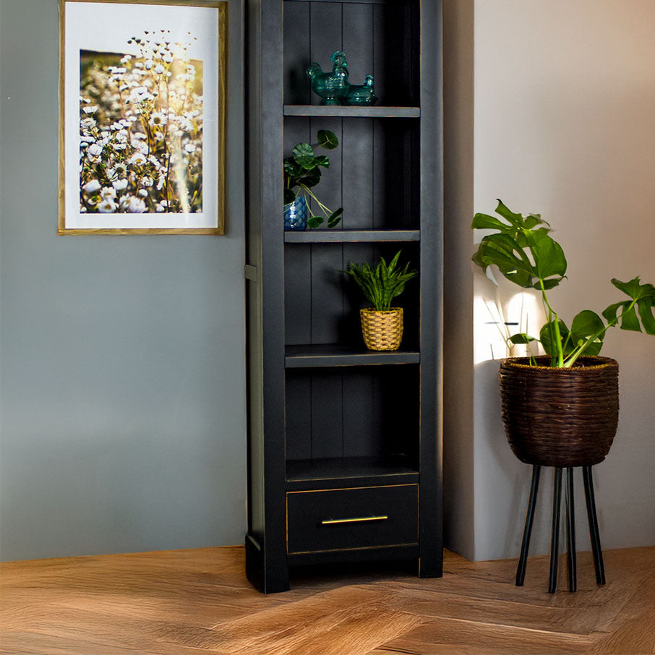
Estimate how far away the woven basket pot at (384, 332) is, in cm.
337.3
